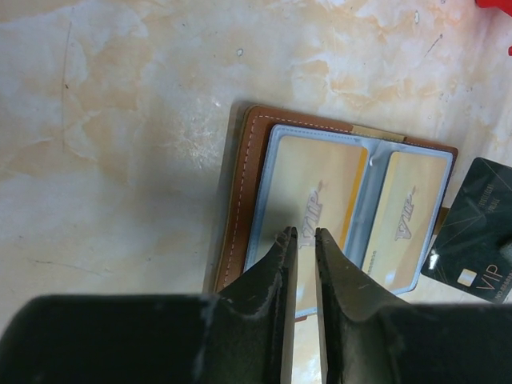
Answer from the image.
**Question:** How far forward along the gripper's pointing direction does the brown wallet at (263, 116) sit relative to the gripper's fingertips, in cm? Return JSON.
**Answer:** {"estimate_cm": 2.4}

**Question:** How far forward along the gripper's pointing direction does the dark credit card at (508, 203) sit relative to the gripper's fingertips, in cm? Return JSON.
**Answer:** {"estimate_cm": 4.4}

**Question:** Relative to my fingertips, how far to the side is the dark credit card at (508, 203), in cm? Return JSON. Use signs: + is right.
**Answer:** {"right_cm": 11.9}

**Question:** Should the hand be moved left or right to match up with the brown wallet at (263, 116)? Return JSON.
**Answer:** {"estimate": "left"}

